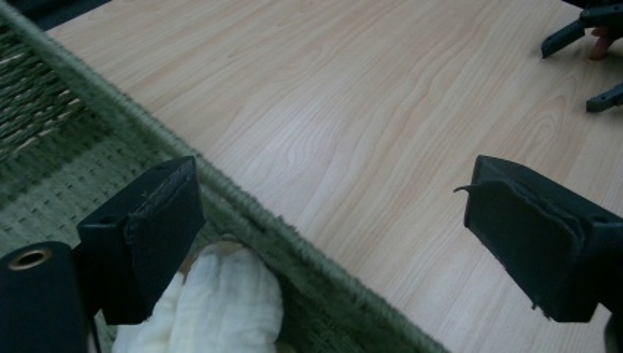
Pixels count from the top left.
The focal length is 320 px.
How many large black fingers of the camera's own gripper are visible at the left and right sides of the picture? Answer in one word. Two
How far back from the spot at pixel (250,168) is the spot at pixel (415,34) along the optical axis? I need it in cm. roughly 10 centimetres
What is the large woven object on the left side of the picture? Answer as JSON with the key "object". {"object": "green basket"}
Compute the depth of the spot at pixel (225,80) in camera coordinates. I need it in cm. roughly 33 centimetres
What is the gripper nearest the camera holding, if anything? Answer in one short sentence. The gripper is open and is not holding anything.
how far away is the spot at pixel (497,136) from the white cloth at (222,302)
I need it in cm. roughly 28 centimetres
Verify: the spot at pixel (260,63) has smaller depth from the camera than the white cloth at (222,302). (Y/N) N
